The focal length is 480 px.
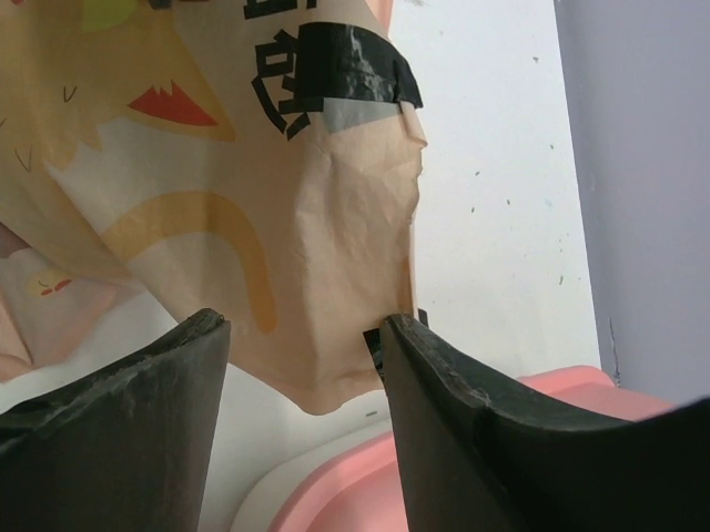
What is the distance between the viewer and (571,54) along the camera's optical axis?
633 millimetres

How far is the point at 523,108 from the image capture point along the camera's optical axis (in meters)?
0.532

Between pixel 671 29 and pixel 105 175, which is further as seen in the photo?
pixel 671 29

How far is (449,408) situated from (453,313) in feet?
1.124

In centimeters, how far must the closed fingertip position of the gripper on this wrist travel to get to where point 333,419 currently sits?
19.3

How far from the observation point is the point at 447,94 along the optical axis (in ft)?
1.457

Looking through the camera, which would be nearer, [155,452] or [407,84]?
[155,452]

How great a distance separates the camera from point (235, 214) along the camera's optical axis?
14.1cm

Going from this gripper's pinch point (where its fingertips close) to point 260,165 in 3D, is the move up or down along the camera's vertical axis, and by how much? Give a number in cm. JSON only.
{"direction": "up", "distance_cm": 4.6}

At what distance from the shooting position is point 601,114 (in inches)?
24.47

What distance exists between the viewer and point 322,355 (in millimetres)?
139

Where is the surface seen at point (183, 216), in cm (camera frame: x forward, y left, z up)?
(14.8, 5.5, 1.6)

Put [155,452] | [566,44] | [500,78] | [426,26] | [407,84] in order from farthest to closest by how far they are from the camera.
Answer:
[566,44] → [500,78] → [426,26] → [407,84] → [155,452]

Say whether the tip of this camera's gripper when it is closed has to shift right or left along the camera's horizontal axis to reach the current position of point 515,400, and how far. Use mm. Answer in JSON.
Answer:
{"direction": "right", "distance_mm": 43}

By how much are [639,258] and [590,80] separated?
23.2cm

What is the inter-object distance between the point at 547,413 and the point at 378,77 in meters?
0.086

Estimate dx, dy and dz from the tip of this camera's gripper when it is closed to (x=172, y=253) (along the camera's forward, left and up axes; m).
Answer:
(0.002, 0.043, 0.022)

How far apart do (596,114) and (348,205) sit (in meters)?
0.610

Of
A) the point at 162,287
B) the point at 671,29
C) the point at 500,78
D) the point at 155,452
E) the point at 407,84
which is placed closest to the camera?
the point at 155,452

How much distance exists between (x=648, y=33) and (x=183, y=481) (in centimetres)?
68.7

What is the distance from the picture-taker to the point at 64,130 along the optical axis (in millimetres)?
139

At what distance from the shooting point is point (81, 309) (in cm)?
20.1

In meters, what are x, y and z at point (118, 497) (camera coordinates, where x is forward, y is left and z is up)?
(0.065, 0.034, -0.033)

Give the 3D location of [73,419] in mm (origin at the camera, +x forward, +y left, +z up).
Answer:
(61, 38, -21)

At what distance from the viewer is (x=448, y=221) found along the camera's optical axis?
0.426 metres

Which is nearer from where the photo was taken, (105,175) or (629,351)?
(105,175)

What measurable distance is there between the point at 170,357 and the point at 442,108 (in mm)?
390
